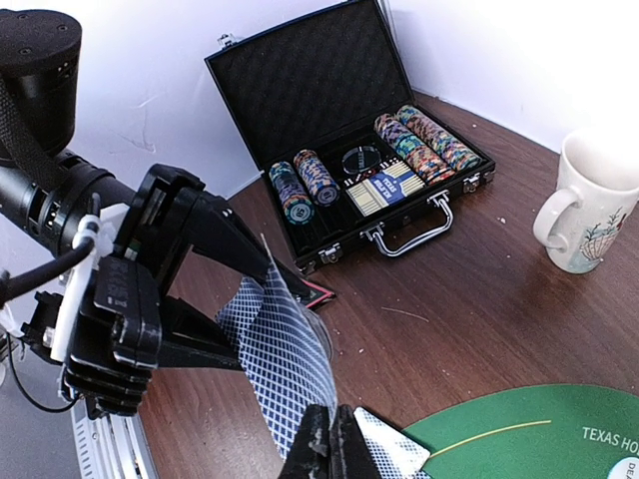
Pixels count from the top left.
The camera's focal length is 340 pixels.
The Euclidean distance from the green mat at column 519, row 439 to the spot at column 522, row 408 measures 1.2 in.
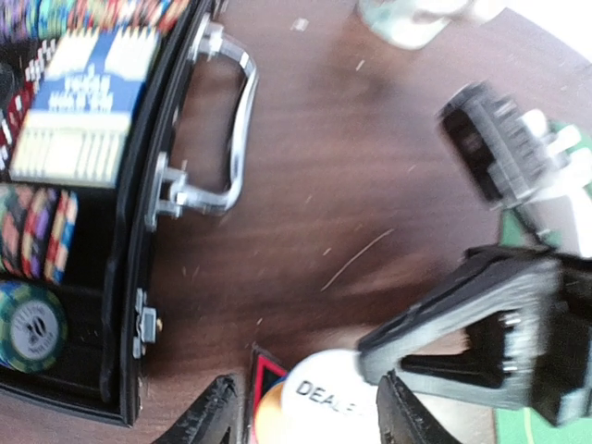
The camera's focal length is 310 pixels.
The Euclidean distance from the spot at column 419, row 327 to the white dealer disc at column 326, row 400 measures 2.0 in.
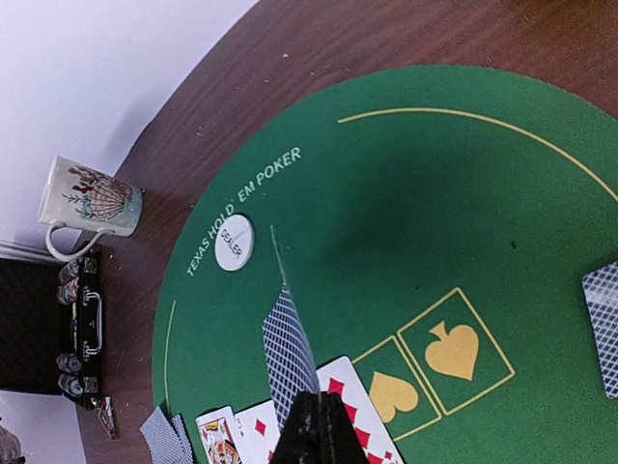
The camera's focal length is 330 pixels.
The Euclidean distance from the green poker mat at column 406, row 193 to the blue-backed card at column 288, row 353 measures 4.5 in.
